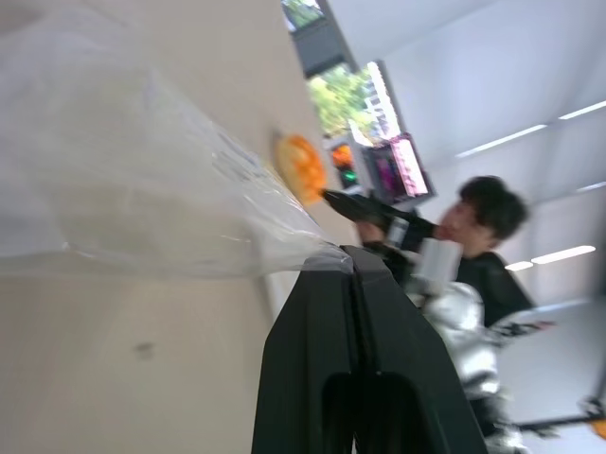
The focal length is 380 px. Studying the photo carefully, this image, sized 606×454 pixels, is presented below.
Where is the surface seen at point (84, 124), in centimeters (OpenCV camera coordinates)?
(-8.3, -3.8, 13.6)

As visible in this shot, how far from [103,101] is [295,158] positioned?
28.6cm

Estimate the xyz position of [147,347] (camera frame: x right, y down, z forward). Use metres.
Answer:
(-0.064, 0.049, 0.149)

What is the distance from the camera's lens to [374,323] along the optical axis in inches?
2.51

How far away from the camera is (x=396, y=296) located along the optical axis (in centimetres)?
7.1

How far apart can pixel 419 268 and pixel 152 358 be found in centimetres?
19.3

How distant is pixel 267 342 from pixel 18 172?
10.0 cm

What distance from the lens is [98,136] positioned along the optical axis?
0.454ft

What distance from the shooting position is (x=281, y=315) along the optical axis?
0.228ft

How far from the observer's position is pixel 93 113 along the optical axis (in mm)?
140

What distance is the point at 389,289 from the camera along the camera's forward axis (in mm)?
72

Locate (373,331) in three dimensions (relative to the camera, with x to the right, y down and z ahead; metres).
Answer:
(0.012, 0.018, 0.062)

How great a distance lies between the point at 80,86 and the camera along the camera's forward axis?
0.14 meters

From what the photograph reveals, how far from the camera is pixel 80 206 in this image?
0.12 m

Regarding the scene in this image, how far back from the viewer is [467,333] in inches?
11.25
